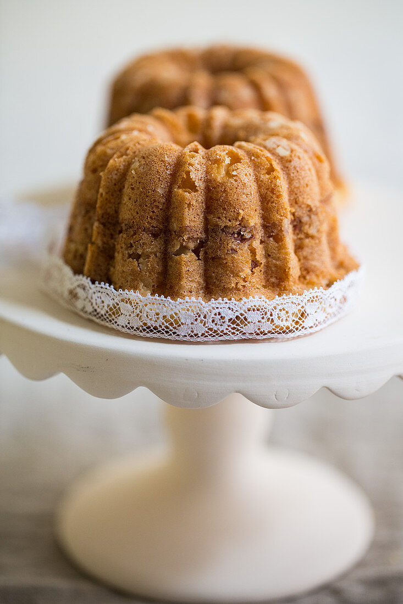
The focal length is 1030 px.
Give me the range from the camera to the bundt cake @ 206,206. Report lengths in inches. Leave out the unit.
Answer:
14.2
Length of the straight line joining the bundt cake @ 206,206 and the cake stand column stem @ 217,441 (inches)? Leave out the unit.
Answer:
5.4
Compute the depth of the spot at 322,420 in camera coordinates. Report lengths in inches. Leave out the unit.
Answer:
23.8
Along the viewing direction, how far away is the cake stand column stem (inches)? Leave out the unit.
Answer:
18.1
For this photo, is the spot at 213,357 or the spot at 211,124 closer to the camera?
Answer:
spot at 213,357
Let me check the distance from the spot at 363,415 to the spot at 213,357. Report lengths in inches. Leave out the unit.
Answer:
11.2
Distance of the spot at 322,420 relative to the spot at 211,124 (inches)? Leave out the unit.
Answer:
10.0
